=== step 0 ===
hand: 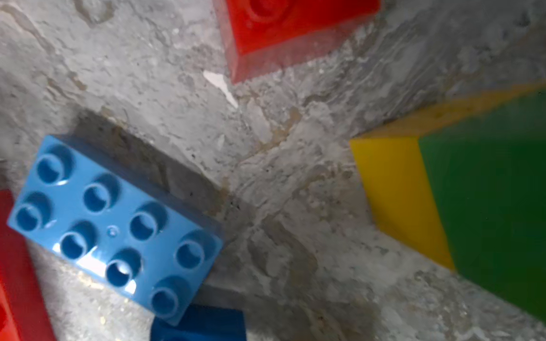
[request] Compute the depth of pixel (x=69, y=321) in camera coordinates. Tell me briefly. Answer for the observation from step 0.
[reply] Around 108mm.
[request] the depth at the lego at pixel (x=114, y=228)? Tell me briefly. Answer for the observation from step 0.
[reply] Roughly 90mm.
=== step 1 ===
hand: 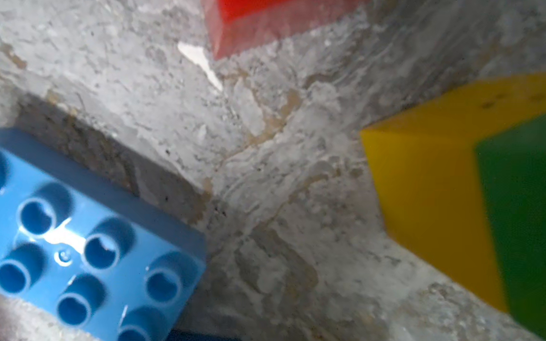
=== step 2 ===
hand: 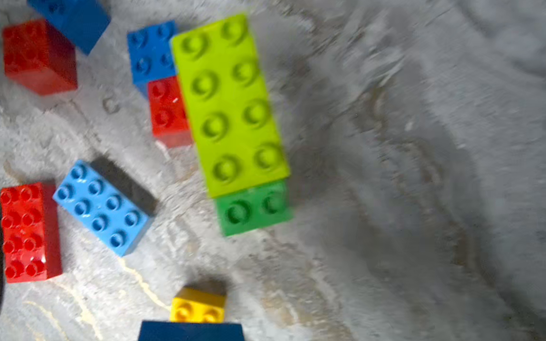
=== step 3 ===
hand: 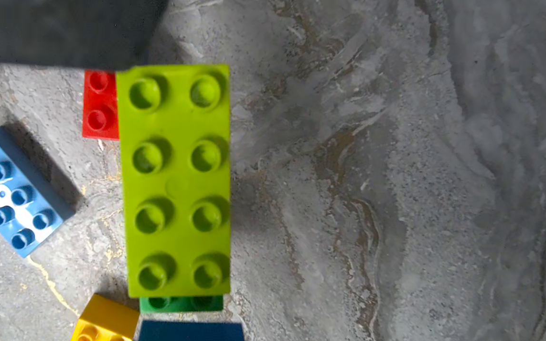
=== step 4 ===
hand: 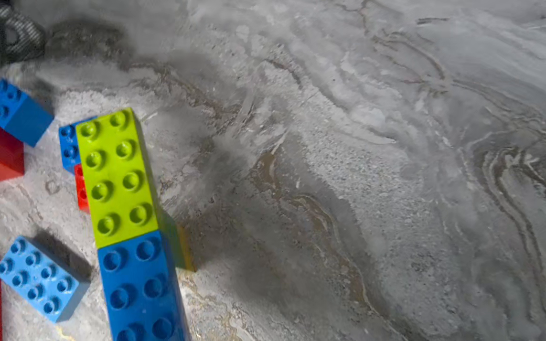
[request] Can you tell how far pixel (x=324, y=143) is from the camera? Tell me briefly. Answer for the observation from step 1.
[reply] Depth: 96mm.
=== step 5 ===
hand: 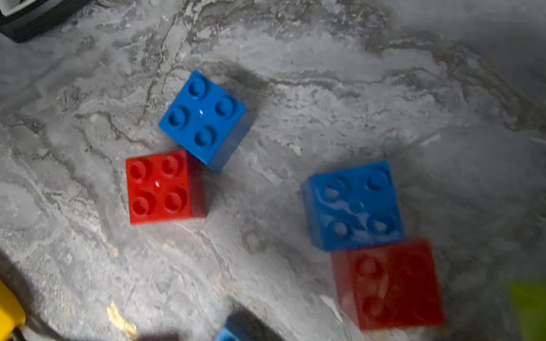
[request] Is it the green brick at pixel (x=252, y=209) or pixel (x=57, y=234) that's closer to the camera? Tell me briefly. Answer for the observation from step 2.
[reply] The green brick at pixel (x=252, y=209), I think.
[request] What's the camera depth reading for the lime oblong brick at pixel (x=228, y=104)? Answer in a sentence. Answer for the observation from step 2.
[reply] The depth is 128mm.
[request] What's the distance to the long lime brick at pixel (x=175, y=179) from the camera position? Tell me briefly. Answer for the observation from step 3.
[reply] Roughly 90mm.
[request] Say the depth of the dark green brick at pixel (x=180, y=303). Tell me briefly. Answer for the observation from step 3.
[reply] Around 102mm.
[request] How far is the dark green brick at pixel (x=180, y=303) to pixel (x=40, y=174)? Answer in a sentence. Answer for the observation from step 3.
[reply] That's roughly 126mm.
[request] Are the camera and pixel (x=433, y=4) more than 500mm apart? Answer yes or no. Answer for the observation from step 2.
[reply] No.
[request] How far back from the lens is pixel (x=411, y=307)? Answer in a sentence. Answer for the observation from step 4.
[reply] It's roughly 237mm from the lens.
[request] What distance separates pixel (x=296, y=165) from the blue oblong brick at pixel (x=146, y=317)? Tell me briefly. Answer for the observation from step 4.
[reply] approx 162mm
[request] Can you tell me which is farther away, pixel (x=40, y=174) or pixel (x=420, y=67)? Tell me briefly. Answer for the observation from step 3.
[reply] pixel (x=420, y=67)
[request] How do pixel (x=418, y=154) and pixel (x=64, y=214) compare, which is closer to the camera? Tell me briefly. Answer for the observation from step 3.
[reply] pixel (x=64, y=214)
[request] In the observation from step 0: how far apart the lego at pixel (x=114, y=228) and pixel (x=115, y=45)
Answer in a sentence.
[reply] The distance is about 59mm.
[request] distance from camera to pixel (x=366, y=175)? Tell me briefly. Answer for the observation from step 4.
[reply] 263mm, roughly.
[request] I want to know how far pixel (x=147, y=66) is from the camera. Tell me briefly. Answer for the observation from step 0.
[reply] Maybe 107mm.
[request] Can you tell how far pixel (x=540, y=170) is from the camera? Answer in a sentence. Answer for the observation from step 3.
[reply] Its depth is about 238mm.
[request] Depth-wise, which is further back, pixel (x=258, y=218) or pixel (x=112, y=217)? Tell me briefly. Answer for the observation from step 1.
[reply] Pixel (x=258, y=218).
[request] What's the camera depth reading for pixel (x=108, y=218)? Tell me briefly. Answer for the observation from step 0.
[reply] Looks like 90mm.
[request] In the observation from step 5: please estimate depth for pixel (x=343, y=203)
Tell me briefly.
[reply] About 147mm.
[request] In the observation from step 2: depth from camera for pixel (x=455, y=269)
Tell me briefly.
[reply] Close to 226mm.
